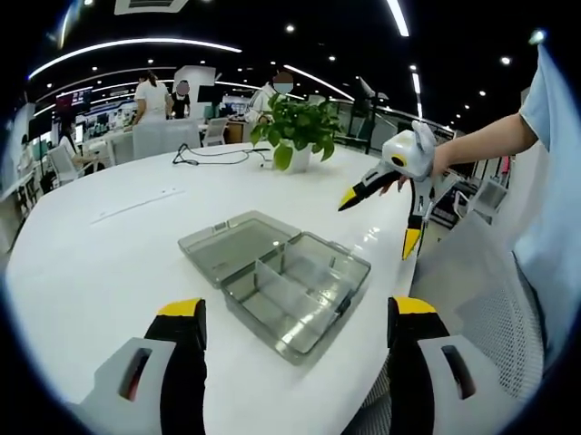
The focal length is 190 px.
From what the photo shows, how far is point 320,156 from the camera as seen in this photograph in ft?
3.668

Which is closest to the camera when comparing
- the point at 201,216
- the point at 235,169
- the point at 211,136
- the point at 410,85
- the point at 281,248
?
the point at 281,248

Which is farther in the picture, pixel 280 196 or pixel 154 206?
pixel 280 196

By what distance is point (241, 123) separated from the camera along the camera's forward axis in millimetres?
3734

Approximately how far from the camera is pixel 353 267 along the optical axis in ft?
0.824

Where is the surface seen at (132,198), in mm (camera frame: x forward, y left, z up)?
(382, 444, 50)

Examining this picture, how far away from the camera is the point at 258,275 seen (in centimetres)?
22.6

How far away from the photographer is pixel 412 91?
11.194 feet

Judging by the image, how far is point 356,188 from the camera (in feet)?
1.073

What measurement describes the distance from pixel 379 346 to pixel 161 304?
0.273 metres

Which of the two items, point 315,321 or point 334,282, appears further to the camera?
point 334,282

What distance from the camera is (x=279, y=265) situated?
262 millimetres

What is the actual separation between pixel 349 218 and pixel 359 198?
0.130m

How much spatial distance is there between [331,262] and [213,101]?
3880mm

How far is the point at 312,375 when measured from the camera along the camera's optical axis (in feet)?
0.466

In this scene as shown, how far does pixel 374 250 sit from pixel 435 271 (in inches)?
5.15

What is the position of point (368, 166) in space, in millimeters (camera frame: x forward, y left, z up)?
(1150, -472, 325)
